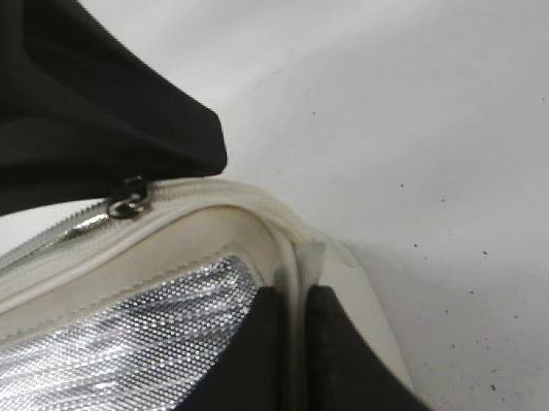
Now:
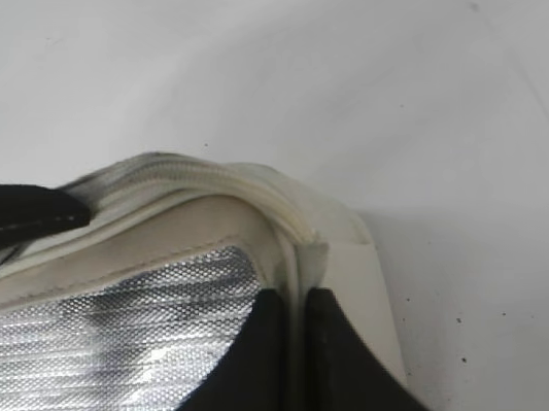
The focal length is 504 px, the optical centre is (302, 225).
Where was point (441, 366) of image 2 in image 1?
[538, 397]
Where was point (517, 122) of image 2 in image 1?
out of view
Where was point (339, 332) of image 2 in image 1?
on the gripper
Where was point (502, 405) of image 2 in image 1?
out of view
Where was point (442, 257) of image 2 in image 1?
out of view
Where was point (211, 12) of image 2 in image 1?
out of view
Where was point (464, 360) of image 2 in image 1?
out of view
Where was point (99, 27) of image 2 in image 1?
out of view
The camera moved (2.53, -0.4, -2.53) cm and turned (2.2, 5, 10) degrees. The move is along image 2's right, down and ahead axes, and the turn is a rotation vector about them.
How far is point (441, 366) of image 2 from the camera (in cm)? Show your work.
In image 1: (538, 397)
Lens distortion: small
With the camera's turn undone = (538, 397) rotated by (-2.2, -5, -10) degrees = (516, 373)
Shift in x = 516 - 441 = 75 px
Pixels from centre = 516 - 302 = 214 px
Depth = (focal length · move right - pixels from centre · move ahead) / shift = (504 · 2.53 - 214 · (-2.53)) / 75 = (1275.12 - (-541.42)) / 75 = 1816.54 / 75 = 24.2 cm
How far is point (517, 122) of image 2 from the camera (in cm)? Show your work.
In image 1: out of view, so can't triangulate
Estimated depth ≈ 25.5 cm
